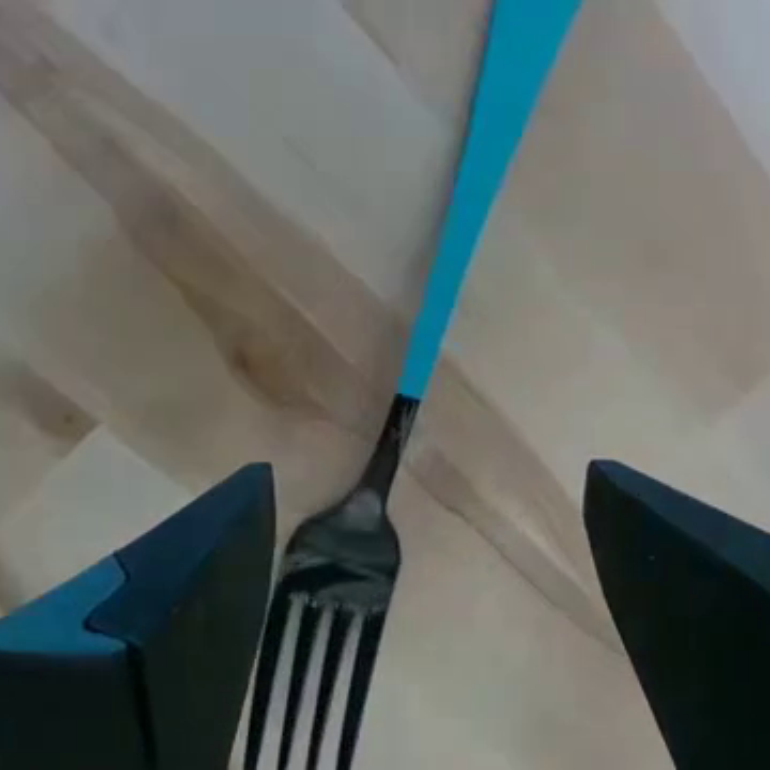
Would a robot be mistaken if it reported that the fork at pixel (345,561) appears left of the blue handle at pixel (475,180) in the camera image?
No.

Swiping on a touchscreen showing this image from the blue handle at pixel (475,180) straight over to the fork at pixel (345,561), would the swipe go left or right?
Left.

